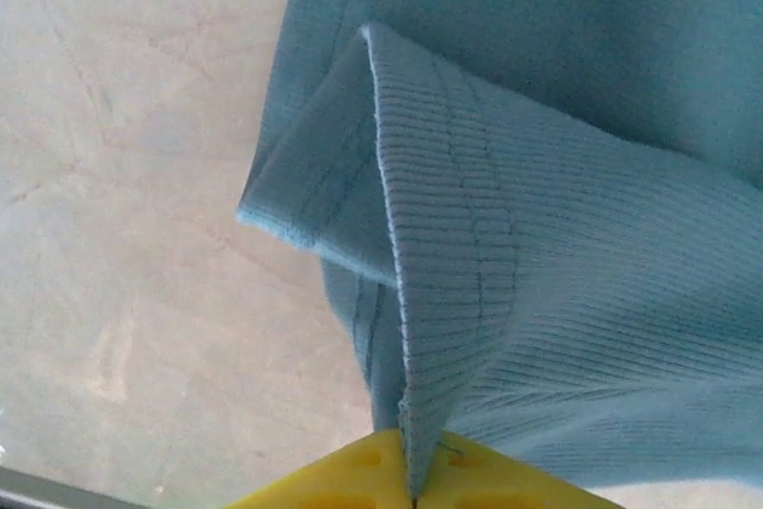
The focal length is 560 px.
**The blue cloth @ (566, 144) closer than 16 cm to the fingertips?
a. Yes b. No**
a.

